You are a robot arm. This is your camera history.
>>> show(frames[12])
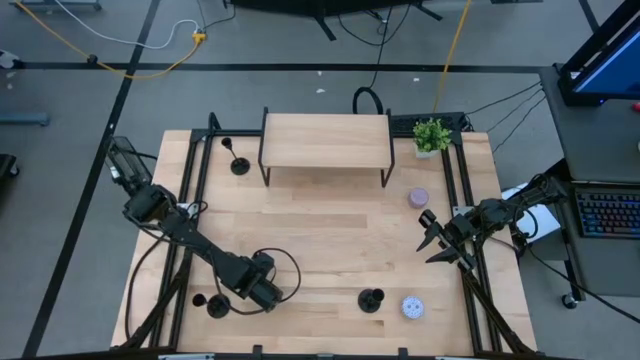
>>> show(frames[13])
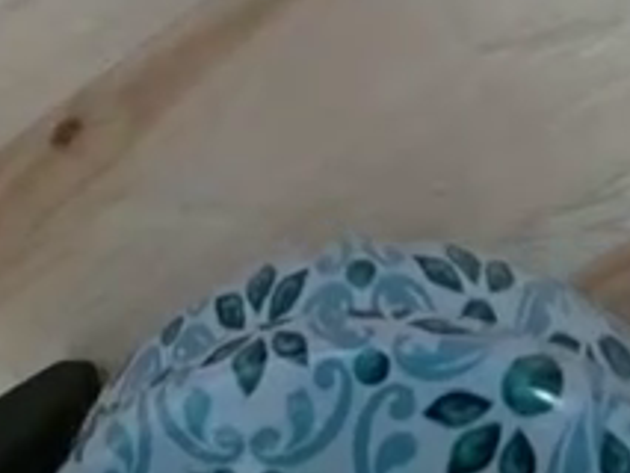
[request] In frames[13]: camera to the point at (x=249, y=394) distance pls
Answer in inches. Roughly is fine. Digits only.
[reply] 3
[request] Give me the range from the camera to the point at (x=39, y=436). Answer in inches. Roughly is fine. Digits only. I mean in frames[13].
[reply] 3
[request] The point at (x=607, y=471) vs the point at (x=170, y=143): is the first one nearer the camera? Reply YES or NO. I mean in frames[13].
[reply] YES
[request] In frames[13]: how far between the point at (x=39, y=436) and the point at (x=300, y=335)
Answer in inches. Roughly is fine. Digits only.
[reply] 1
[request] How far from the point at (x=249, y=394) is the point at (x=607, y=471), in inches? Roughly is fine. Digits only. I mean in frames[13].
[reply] 1
